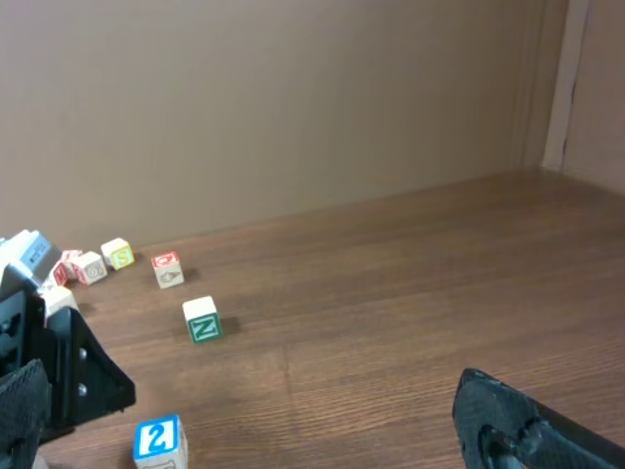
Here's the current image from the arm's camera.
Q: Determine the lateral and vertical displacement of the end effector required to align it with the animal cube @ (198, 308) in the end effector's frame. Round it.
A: left by 5cm, down by 16cm
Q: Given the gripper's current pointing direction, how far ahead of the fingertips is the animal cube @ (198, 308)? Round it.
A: 27cm
